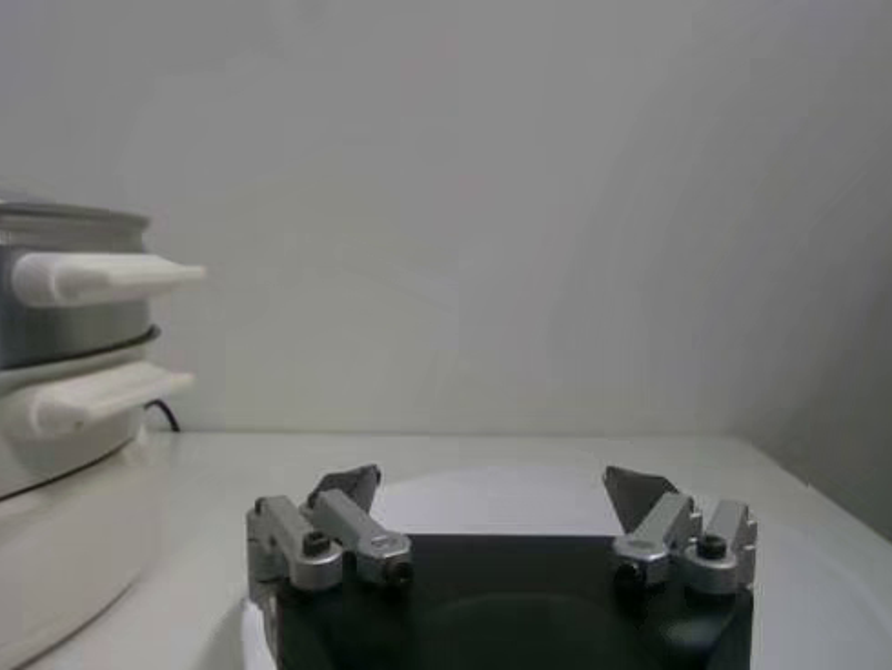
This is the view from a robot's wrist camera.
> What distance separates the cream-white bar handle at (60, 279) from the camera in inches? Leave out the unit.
10.2
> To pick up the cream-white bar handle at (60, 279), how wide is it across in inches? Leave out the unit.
0.9
